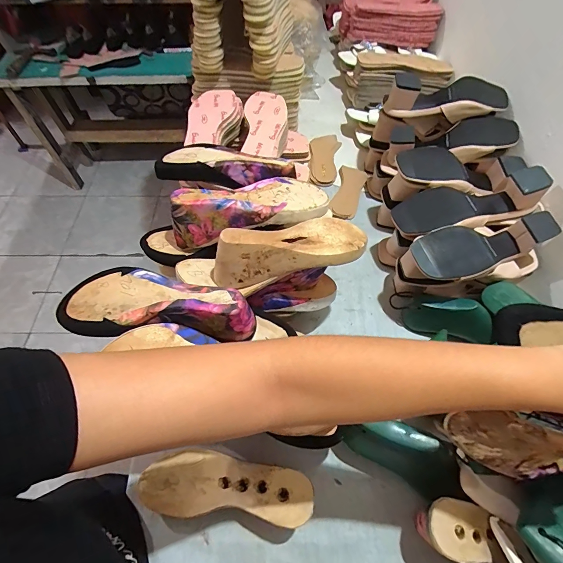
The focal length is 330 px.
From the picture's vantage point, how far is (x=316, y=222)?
18.80 inches

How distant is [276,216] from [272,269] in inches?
2.88

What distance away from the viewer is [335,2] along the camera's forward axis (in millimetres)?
1345

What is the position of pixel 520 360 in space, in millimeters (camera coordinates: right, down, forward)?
(173, 57, 238)

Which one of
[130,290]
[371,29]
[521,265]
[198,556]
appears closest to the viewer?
[130,290]

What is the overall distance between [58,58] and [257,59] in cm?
145.9

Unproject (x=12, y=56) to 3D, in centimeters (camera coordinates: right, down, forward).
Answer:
(-114.9, -96.0, 140.5)

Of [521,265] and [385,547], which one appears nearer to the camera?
[385,547]

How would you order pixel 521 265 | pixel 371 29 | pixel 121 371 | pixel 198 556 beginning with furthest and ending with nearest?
pixel 371 29 → pixel 521 265 → pixel 198 556 → pixel 121 371

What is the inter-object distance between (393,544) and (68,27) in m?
2.428

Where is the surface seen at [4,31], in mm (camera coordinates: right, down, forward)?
(-1192, -1077, 1419)

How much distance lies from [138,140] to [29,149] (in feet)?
3.307

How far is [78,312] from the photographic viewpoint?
379mm

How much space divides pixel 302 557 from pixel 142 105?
2.345 metres

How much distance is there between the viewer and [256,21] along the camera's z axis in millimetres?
606

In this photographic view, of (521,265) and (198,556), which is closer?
(198,556)

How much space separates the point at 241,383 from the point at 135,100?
228.9cm

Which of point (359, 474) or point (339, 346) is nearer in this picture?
point (339, 346)

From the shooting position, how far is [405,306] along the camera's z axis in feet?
1.952

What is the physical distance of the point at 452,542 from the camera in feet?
1.231

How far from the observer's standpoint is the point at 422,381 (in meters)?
0.239

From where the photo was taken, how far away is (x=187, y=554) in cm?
43.7

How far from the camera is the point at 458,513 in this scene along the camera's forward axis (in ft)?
1.299
